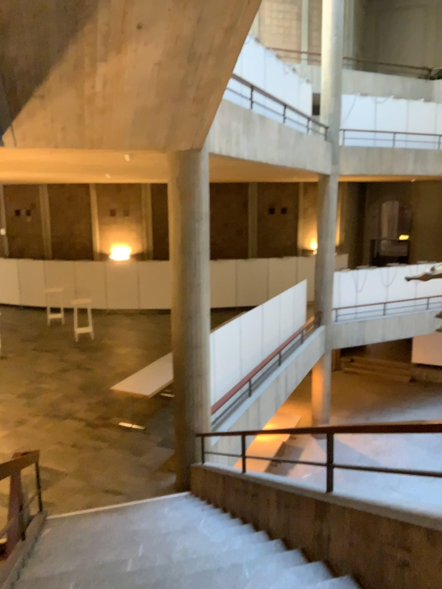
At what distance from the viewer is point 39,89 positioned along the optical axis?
4.73m

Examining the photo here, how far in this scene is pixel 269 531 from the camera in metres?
3.78

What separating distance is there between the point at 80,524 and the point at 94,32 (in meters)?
4.46

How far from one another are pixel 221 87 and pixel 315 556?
13.6 ft

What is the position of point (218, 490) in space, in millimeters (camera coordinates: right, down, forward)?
(-13, 1990, 4852)

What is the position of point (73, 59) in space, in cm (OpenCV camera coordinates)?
(-132, -206, 446)

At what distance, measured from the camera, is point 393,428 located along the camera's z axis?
2344 millimetres

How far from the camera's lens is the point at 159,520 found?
4.53 metres

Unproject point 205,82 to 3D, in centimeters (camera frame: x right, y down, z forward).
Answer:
(-15, -200, 480)

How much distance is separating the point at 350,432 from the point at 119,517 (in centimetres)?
314

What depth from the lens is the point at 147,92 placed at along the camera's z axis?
190 inches

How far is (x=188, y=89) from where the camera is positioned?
15.8 ft

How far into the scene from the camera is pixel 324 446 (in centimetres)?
325

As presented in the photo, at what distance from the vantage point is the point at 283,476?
12.8 ft

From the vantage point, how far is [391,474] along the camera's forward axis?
2.65m

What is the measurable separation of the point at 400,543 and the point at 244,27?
4262mm
